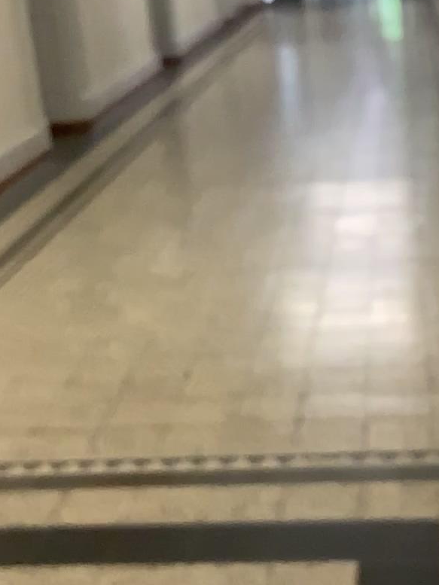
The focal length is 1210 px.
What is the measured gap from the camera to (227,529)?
10.1 feet

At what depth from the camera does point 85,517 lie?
3.20 m

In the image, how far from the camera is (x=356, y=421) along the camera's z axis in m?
3.60

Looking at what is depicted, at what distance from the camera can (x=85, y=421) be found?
3.80 meters
